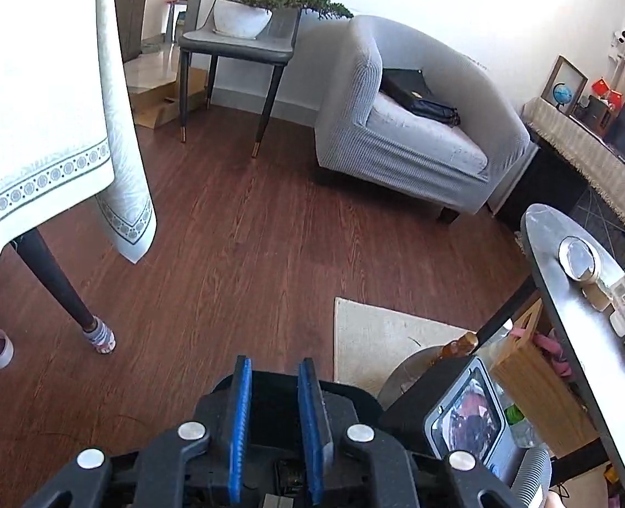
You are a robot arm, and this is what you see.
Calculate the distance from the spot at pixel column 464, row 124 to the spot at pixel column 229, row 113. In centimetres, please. approx. 107.2 centimetres
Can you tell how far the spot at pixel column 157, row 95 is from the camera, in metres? approx. 1.362 metres
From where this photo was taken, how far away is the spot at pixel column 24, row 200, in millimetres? approx. 201 millimetres
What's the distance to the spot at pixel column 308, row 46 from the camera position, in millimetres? approx. 1336 millimetres
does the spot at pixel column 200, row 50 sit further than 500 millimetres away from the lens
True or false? true
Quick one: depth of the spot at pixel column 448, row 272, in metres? approx. 1.119 metres
